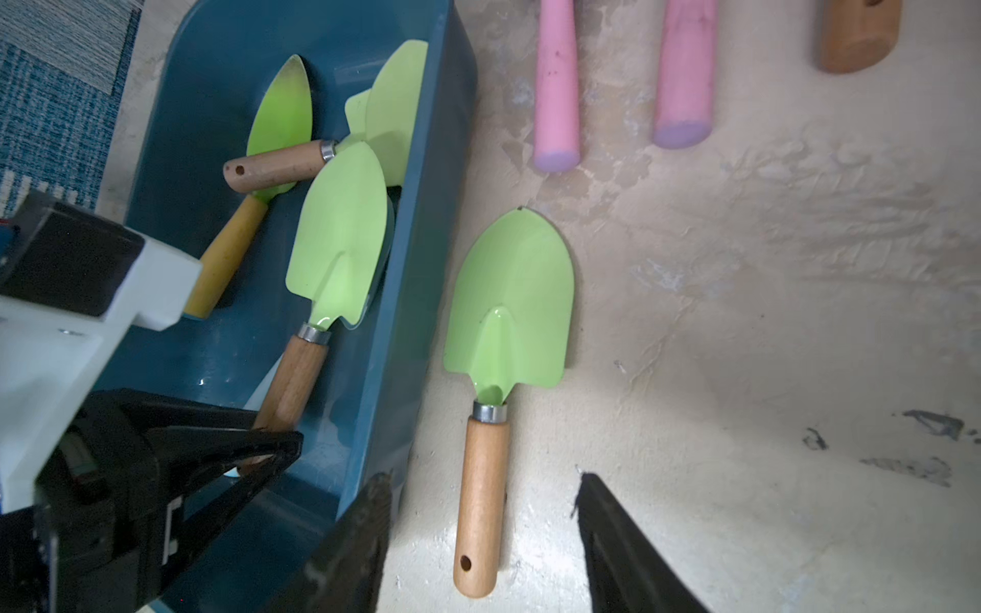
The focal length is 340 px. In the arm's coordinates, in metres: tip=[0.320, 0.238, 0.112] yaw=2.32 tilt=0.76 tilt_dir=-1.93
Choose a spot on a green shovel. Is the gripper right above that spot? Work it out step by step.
Green shovel: pixel (510, 297)
Going straight down, the gripper lands at: (558, 444)
Offset right in the picture ≈ -0.021 m
Offset up in the picture ≈ 0.073 m
Picture right, in the arm's axes = (cos(yaw), sin(yaw)) = (cos(2.32), sin(2.32)) = (-0.681, 0.732)
Picture up, in the arm's axes = (-sin(yaw), cos(yaw)) = (-0.732, -0.681)
Move = offset right × picture right + offset up × picture up = -0.021 × (-0.681, 0.732) + 0.073 × (-0.732, -0.681) = (-0.039, -0.065) m
Goal = tip + move = (0.320, 0.238) + (-0.039, -0.065) = (0.281, 0.173) m
Length of the move = √((-0.039)² + (-0.065)²) = 0.076 m
Lined up (within 0.02 m)? 0.076 ≥ 0.02, so no
